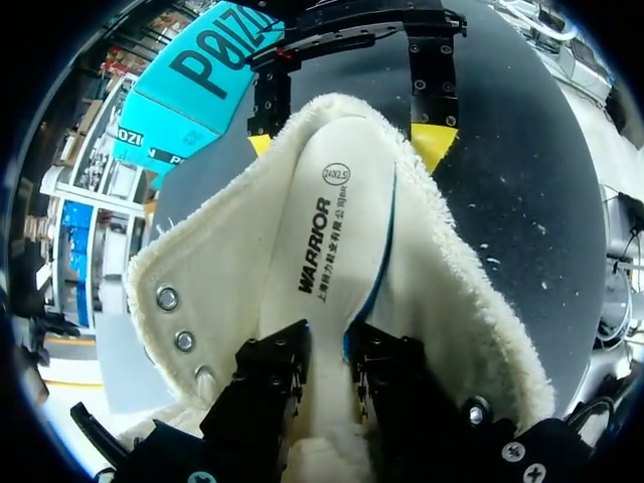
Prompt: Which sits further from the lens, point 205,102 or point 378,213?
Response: Point 205,102.

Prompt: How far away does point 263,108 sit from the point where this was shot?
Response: 110 mm.

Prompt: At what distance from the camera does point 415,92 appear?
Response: 73 mm.

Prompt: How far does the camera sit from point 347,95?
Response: 144 mm.

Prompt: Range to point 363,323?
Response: 98 mm.

